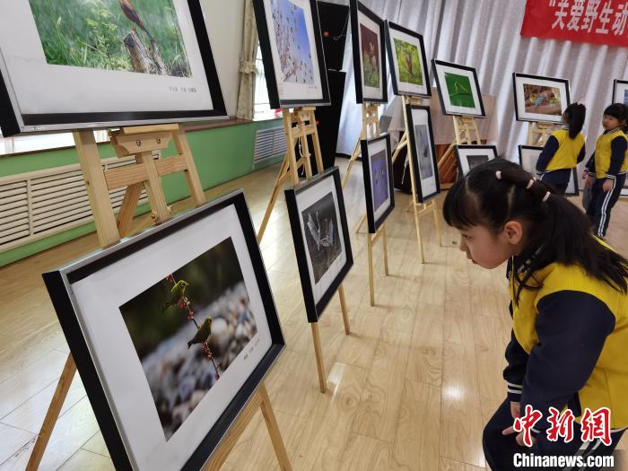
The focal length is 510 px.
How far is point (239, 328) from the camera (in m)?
1.25
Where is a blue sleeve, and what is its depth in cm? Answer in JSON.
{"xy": [563, 350], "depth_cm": 111.4}
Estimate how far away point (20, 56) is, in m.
0.85
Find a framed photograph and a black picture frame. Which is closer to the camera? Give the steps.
Framed photograph: pixel (172, 333), depth ≈ 103.3 cm
Black picture frame: pixel (89, 361), depth ≈ 84.5 cm
Comparison: 84.5 < 103.3
Closer to the camera: black picture frame
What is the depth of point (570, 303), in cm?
110.5
